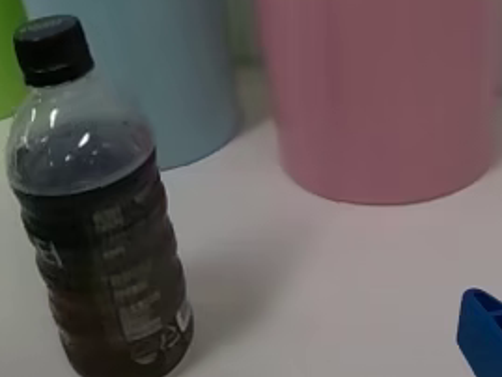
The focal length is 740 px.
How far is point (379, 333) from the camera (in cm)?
37.2
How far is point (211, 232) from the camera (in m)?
0.475
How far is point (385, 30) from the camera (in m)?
0.414
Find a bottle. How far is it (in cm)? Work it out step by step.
Location: (88, 187)
Edges: (25, 223), (159, 179)
Size in pixels = sqrt((159 - 25)**2 + (223 - 179)**2) = 141 px
Physical size ~ 6.4 cm
Distance = focal length * physical size / size in pixels = 740 * 6.4 / 141 = 33.6 cm
